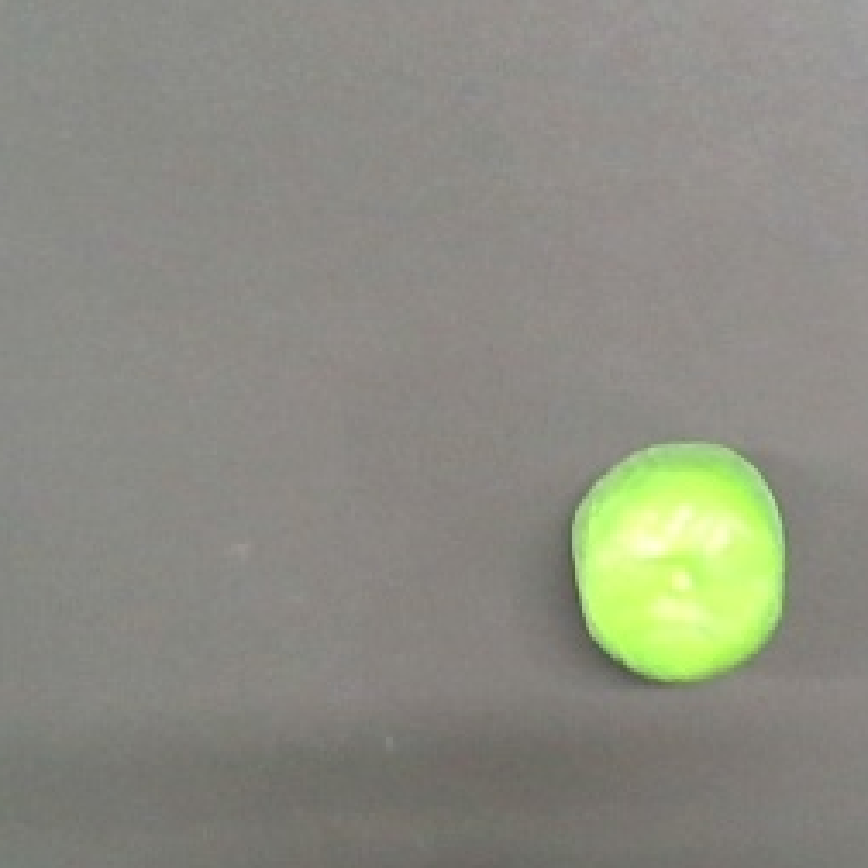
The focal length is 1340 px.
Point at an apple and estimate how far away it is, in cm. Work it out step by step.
Position in the image: (683, 559)
Edges: (573, 563), (787, 563)
Apparent size = 787 - 573 = 214 px
Real size ≈ 6.5 cm
Depth = focal length * real size / apparent size = 1340 * 6.5 / 214 = 40.7 cm
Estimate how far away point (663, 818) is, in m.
0.47
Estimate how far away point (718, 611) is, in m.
0.40
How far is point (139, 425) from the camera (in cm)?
46.1
